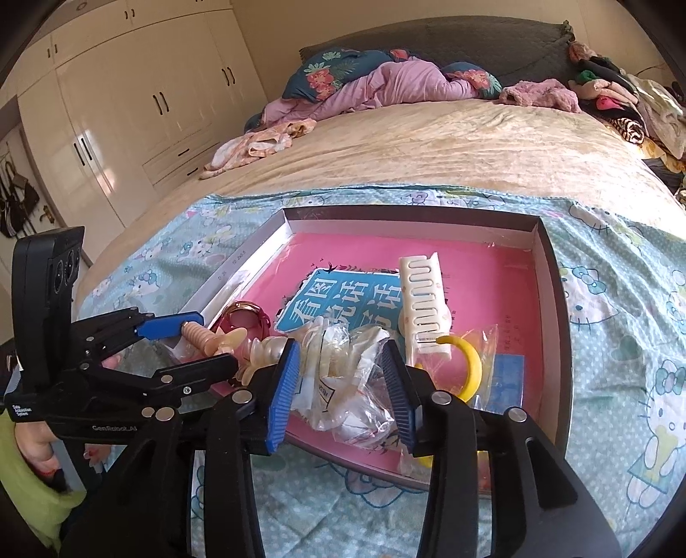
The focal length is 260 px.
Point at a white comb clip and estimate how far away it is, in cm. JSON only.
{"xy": [425, 314], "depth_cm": 15.1}
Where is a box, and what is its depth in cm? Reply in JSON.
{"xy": [498, 262], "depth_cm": 20.9}
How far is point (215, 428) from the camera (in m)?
0.060
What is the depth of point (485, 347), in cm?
10.6
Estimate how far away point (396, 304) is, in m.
0.207
